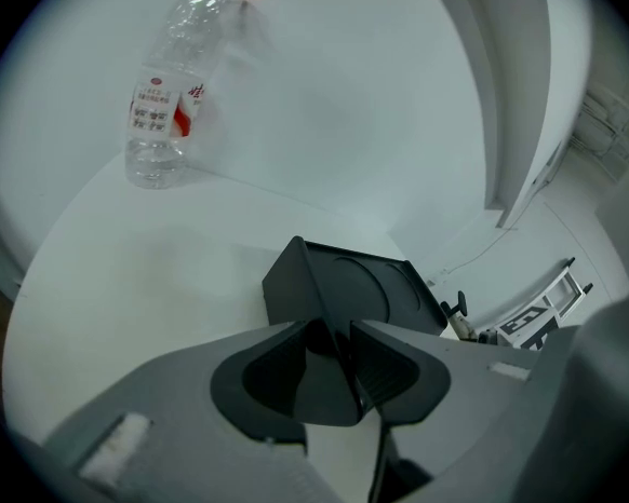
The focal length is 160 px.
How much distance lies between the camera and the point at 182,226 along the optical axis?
162 millimetres

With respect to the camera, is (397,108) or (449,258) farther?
(449,258)

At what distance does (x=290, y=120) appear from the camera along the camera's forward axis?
0.739 ft

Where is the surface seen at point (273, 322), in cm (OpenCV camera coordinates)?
(-3.6, 6.2, 13.6)

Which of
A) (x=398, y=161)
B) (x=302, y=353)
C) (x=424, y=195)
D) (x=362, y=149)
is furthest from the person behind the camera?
(x=424, y=195)

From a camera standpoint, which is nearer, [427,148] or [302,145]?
[302,145]

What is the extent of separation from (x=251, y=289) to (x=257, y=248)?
2.40 inches

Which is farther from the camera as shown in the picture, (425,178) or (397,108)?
(425,178)

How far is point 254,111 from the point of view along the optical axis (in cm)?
19.8

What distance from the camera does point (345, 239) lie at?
1.222 ft

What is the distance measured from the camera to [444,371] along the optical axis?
0.039 metres

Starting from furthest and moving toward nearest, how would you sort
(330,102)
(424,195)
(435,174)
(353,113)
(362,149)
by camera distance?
(424,195)
(435,174)
(362,149)
(353,113)
(330,102)

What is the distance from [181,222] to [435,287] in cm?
224.7

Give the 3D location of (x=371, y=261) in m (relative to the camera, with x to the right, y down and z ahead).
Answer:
(0.066, 0.012, 0.182)

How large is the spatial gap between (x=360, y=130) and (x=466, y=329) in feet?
6.385

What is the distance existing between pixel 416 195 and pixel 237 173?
0.550m

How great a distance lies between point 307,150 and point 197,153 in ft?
0.643

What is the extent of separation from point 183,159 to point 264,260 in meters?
0.208

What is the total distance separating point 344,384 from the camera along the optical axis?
0.265 feet

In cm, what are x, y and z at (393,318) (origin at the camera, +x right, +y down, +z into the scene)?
(7.6, 6.6, 14.2)

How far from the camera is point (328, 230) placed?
35.2cm

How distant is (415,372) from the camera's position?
0.046 metres

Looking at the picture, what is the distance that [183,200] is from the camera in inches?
7.14
